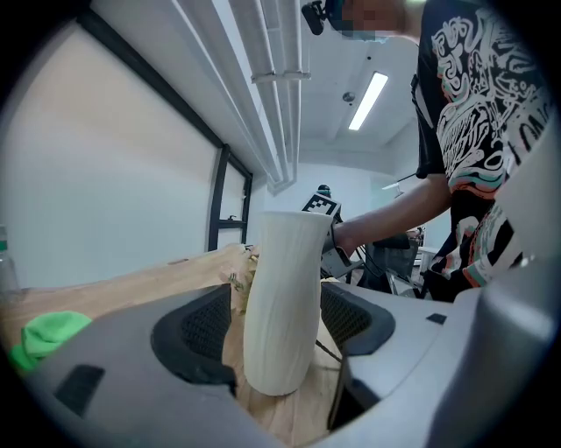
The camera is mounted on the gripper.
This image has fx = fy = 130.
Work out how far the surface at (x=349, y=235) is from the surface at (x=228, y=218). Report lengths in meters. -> 1.721 m
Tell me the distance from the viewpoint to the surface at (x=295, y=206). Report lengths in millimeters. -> 3272 mm
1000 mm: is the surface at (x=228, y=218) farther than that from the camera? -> yes
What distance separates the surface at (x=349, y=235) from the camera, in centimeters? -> 22.1 cm
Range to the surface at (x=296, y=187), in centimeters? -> 330.1 cm
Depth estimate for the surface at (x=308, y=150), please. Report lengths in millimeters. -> 3319 mm
